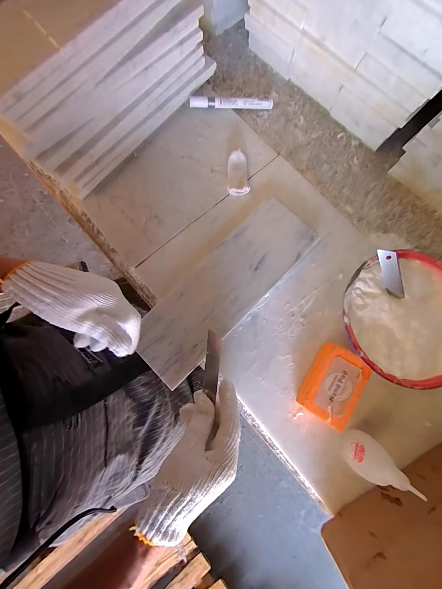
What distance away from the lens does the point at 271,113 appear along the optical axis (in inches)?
16.11

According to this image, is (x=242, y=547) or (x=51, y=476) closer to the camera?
(x=51, y=476)

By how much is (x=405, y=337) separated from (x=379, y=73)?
0.36 meters

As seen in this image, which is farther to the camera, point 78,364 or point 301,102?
point 301,102

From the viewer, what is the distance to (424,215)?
1.236 ft

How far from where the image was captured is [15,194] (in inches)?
51.60

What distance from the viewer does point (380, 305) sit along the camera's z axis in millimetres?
290

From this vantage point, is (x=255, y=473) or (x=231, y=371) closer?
(x=231, y=371)

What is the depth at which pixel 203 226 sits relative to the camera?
1.183 ft

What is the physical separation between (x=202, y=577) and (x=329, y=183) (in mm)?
1319

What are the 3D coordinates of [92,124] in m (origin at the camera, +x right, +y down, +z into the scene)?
(-0.178, -0.236, 0.319)

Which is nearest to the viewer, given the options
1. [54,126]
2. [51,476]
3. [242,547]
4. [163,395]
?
[51,476]

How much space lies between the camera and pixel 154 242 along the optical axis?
0.35m

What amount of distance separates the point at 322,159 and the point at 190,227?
25.5cm

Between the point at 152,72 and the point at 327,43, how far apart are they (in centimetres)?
25.6

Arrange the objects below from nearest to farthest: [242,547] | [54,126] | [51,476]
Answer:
[51,476] < [54,126] < [242,547]

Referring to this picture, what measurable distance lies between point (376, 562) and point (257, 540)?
1.03 m

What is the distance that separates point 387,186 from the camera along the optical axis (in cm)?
38.6

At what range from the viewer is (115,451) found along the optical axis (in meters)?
0.32

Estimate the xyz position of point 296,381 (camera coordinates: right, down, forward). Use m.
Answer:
(0.105, 0.122, 0.320)

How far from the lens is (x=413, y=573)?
0.20 metres

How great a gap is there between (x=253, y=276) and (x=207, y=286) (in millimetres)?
68

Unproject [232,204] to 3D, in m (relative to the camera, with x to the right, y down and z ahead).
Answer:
(0.019, -0.143, 0.365)
